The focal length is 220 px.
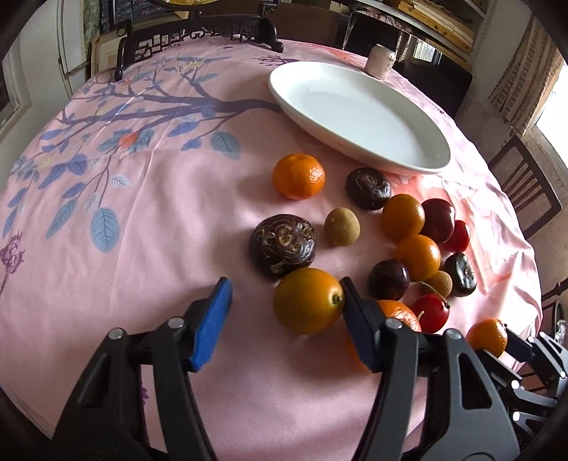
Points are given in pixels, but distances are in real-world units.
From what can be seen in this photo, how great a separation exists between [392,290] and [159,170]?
0.20m

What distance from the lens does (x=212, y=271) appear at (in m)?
0.13

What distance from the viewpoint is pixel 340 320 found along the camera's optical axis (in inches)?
4.82

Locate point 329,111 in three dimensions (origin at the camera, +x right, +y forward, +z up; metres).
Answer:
(0.057, 0.241, 0.141)

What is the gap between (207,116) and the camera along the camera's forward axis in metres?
0.21

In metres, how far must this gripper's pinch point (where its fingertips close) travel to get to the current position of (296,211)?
0.06

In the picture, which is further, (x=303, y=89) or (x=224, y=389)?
(x=303, y=89)

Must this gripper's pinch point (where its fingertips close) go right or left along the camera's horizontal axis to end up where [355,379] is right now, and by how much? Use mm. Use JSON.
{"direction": "right", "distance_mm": 43}

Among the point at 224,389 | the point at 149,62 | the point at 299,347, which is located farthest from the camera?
the point at 149,62

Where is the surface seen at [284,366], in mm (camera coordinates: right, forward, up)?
(0, 103, -78)

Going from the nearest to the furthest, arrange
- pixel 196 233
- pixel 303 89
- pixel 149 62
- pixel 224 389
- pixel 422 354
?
pixel 422 354
pixel 224 389
pixel 196 233
pixel 303 89
pixel 149 62

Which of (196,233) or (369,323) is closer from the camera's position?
(369,323)

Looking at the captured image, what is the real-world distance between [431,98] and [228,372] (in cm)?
169.8

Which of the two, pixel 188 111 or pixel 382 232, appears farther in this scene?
pixel 188 111

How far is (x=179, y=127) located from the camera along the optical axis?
0.19m

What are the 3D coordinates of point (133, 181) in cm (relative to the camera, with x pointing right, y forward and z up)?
(-12.5, 14.8, 3.6)

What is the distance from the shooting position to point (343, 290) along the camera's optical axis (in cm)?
10.7

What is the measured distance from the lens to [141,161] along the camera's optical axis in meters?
0.16

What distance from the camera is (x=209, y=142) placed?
185 mm

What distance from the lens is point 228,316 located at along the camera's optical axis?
11.4 cm

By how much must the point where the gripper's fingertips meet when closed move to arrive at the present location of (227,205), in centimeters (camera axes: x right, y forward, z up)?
(-4.0, 2.2, 4.9)

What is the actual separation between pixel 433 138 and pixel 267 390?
13.64 inches

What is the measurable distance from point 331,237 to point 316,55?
1.740 ft

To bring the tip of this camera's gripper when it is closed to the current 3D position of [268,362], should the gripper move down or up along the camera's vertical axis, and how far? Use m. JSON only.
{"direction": "down", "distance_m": 0.041}

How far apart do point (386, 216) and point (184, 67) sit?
399 mm

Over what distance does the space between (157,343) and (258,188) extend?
13.0 cm

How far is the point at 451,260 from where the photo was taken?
14.0 cm
